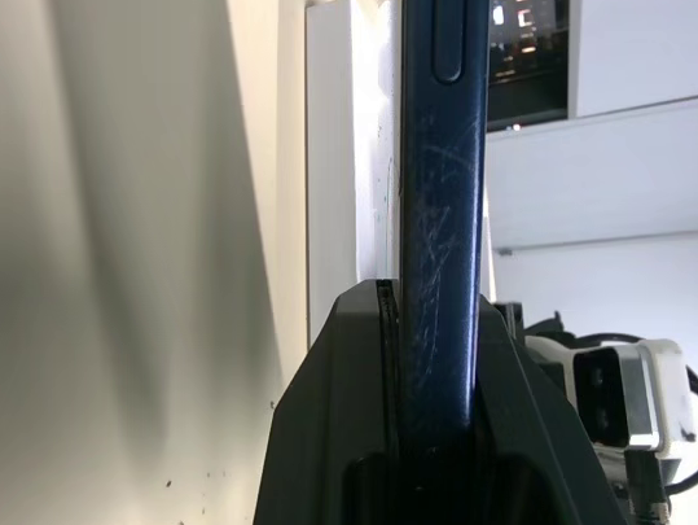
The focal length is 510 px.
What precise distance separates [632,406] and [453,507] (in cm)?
17.3

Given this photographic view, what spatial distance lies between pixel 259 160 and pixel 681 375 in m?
0.186

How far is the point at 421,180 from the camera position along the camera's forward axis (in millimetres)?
61

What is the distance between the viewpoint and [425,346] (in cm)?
6.1

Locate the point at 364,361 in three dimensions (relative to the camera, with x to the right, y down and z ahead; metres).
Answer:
(0.002, 0.013, 0.069)

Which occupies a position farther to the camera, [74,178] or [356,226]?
[356,226]

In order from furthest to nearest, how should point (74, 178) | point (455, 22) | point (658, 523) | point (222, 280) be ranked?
point (658, 523) > point (222, 280) > point (74, 178) > point (455, 22)

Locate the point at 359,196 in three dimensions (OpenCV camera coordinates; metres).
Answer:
(0.004, -0.028, 0.215)

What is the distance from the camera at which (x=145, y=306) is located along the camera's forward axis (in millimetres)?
120

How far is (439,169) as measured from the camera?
0.201 feet

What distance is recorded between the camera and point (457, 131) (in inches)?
2.42

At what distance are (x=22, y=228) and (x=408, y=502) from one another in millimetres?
81

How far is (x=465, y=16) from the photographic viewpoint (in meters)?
0.061

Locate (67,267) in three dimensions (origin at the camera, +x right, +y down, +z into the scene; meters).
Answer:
(-0.055, 0.001, 0.100)

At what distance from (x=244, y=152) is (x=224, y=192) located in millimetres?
20

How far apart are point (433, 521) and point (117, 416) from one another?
0.076 m

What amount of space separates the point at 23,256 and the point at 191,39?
3.25 inches

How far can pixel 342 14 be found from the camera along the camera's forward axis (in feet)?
0.732

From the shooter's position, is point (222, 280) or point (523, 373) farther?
point (222, 280)

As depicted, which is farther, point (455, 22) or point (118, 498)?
point (118, 498)

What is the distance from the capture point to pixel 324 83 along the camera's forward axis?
0.222 metres

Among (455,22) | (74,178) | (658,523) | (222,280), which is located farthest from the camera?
(658,523)

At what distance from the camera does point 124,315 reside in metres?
0.114
